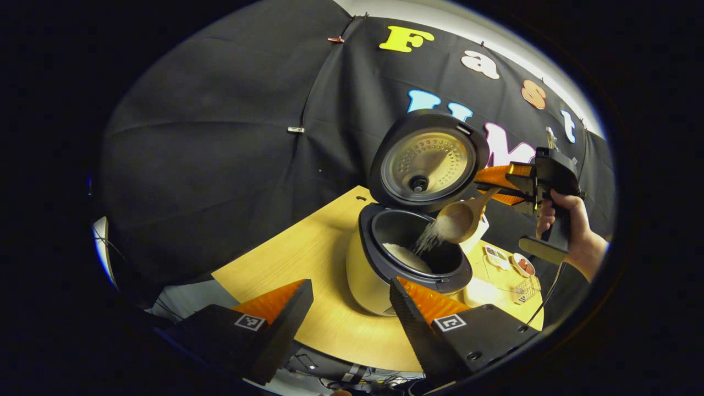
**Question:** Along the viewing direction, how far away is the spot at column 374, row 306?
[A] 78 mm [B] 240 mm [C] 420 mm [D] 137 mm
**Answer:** B

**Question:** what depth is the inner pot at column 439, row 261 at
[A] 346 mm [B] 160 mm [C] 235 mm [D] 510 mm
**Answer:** A

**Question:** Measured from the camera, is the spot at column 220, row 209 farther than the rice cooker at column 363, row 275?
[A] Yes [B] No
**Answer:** A

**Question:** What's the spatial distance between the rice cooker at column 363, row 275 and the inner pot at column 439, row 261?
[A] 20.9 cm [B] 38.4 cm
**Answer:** A

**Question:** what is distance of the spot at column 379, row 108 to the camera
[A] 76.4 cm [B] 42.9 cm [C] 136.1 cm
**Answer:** A

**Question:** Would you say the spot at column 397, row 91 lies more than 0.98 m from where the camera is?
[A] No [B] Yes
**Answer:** A

